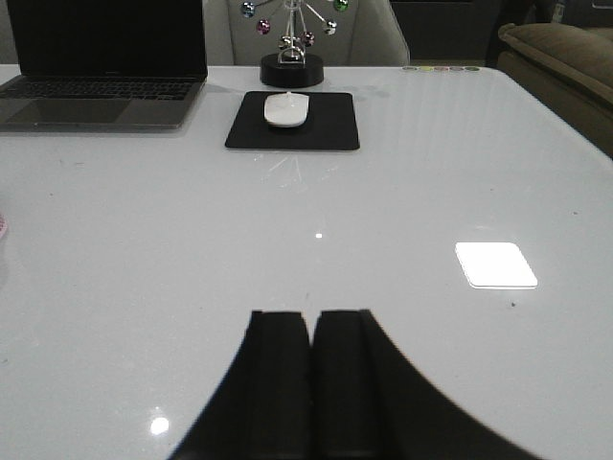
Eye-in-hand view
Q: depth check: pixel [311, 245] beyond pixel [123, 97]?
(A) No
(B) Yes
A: A
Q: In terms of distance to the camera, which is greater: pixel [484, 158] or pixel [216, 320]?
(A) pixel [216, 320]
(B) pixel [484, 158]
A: B
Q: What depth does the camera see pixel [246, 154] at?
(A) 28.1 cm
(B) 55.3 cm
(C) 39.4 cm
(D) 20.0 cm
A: B
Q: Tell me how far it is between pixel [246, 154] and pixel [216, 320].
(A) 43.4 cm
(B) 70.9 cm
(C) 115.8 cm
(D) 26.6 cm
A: D
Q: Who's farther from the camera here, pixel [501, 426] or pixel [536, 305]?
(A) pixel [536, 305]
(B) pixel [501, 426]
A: A
